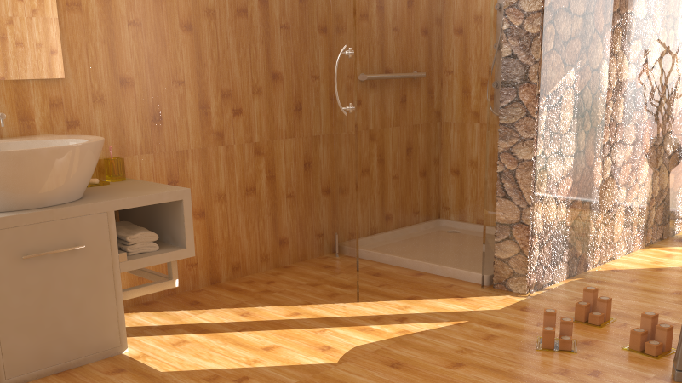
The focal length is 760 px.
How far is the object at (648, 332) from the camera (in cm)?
268.9
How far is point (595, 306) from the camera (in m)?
2.943
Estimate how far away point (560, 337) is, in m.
2.686
